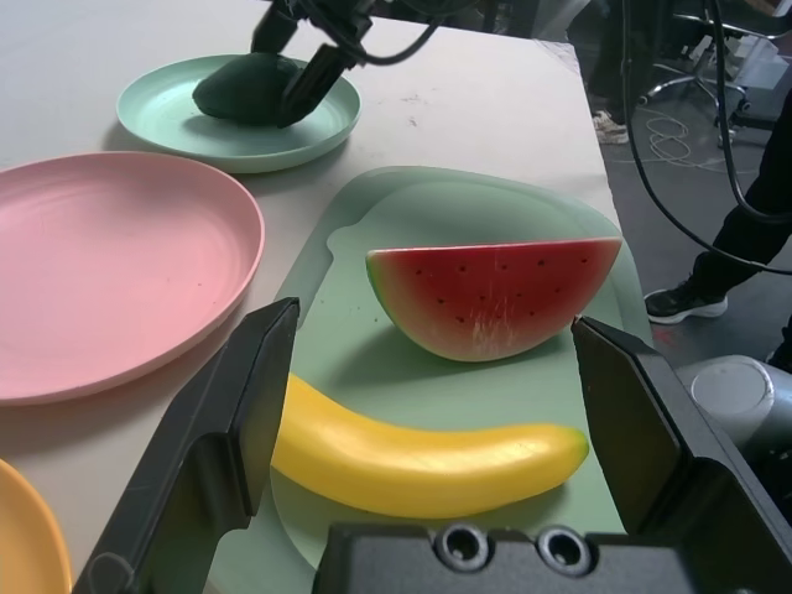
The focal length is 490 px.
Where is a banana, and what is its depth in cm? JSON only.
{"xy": [364, 463], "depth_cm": 17.3}
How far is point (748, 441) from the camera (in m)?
0.433
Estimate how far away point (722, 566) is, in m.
0.076
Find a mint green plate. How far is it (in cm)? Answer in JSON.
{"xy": [157, 110], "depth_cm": 39.8}
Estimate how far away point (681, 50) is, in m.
2.479
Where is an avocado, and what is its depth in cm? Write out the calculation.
Pixel: (243, 93)
Edges: (233, 120), (255, 53)
Span in the image = √((255 - 233)² + (120 - 53)²) = 71 px
Physical span ≈ 5.3 cm
Distance = focal length · physical span / span in the image = 490 · 5.3 / 71 = 36.6 cm
